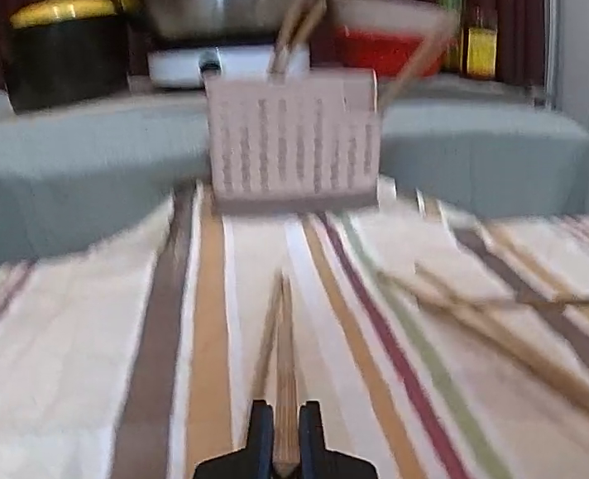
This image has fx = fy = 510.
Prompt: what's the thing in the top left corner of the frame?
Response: It's a black pot or container with a yellow top.

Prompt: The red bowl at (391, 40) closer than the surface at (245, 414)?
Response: No.

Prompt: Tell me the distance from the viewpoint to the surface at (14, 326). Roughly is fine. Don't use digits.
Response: Three hundred forty-eight millimetres.

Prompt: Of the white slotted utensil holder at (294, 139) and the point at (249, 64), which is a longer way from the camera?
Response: The point at (249, 64).

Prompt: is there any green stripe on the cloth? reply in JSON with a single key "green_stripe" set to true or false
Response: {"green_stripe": true}

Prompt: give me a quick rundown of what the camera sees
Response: A black gripper is at the bottom of the frame over a striped cloth, with thin wooden sticks at the center and on the right. A pale slotted holder with sticks in it stands at the far end of the cloth. Behind it is a surface draped in grey-blue cloth with pots, a red container and bottles on it.

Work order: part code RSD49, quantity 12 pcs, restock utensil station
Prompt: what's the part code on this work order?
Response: The part code is RSD49.

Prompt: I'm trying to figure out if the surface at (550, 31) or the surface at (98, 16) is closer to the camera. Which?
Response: The surface at (98, 16).

